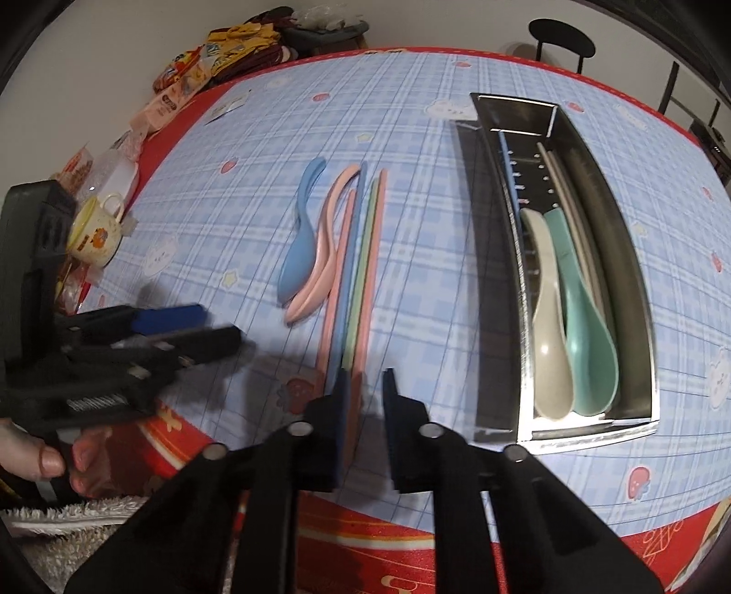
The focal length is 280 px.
How far into the scene is the point at x=283, y=408, counting from the camera?
17.1cm

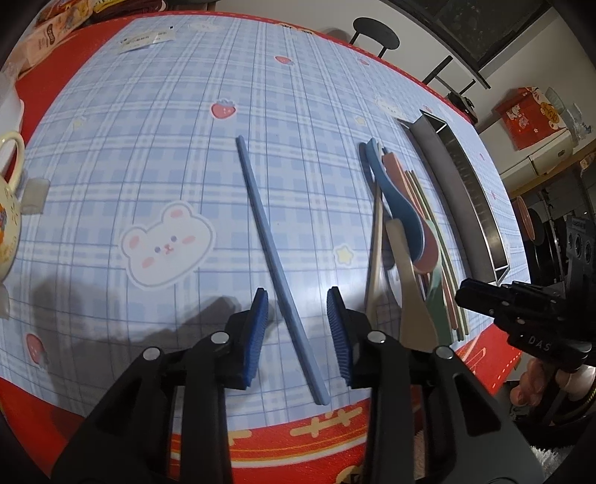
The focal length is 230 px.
How far into the scene is the point at x=350, y=327, counting from the camera?
8.6cm

